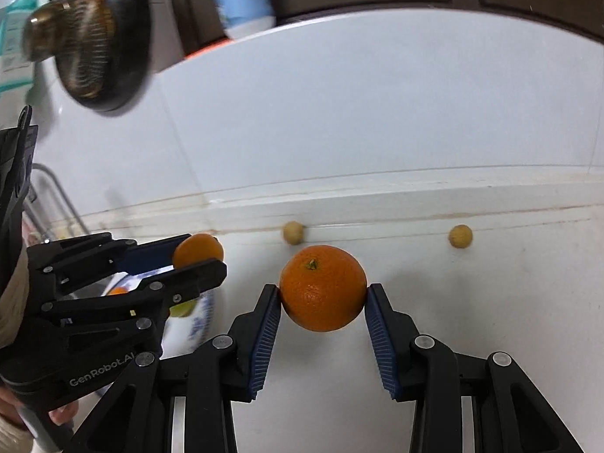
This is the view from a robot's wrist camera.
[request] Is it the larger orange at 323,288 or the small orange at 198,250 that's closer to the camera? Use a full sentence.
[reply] Between the larger orange at 323,288 and the small orange at 198,250, the lens is nearest to the larger orange.
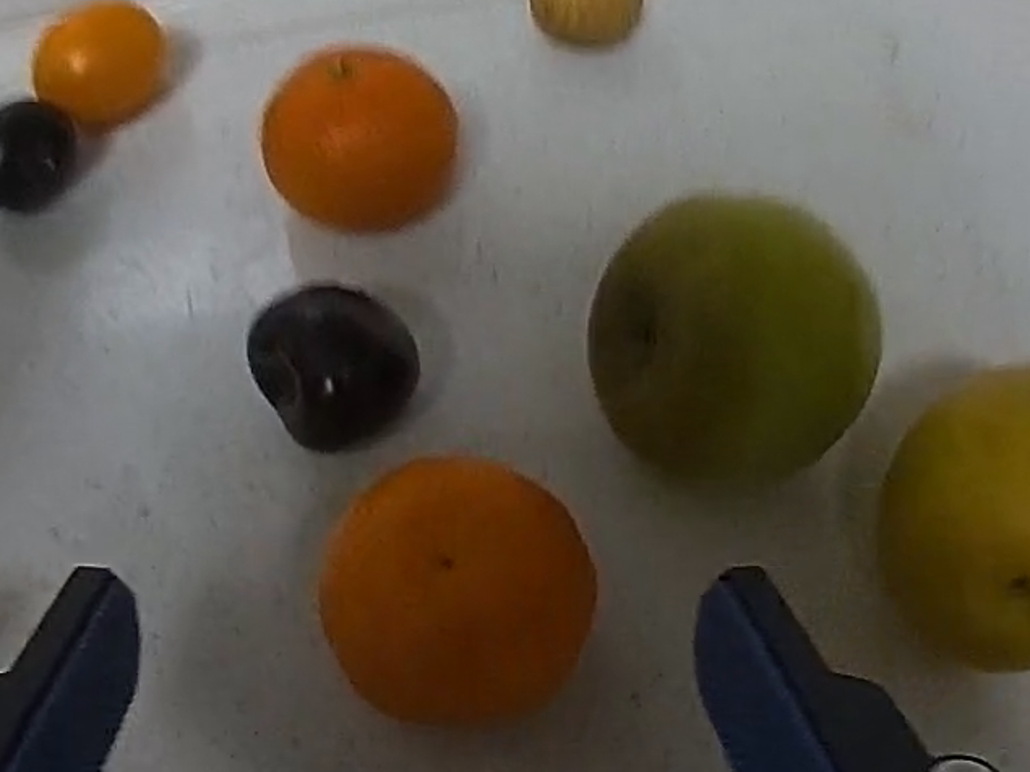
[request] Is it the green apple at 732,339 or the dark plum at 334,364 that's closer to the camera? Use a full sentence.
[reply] Between the green apple at 732,339 and the dark plum at 334,364, the lens is nearest to the green apple.
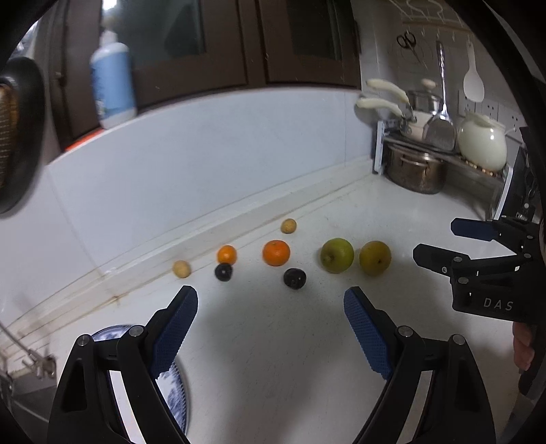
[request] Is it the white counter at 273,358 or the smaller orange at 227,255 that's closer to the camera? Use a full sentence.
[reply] Between the white counter at 273,358 and the smaller orange at 227,255, the lens is nearest to the white counter.
